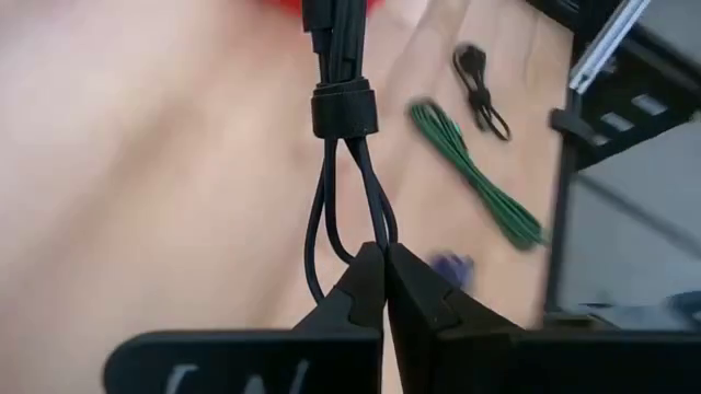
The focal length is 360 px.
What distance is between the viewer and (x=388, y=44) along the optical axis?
13.98 inches

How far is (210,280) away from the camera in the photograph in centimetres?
22.4

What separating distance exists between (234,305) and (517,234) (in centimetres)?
24.0

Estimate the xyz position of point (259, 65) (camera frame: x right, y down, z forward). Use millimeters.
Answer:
(-79, -113, 295)

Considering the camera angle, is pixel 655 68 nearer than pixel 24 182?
No

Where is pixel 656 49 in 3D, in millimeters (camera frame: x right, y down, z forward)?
(434, -216, 503)

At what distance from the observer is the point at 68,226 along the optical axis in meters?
0.209

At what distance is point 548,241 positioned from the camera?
1.087 ft

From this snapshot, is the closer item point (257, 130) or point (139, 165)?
point (139, 165)

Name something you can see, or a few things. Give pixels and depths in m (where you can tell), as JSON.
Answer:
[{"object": "black strap", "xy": [342, 109], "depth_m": 0.102}, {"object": "black cable", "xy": [376, 232]}]

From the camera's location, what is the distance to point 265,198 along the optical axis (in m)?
0.255

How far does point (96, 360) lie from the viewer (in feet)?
0.627

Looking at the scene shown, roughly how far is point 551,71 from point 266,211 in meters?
0.397

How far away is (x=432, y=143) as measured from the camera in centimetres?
32.7

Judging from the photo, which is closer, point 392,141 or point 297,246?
point 297,246

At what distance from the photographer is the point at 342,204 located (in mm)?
274

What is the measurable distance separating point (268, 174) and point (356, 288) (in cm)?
20.2

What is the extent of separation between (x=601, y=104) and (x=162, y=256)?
1.986ft
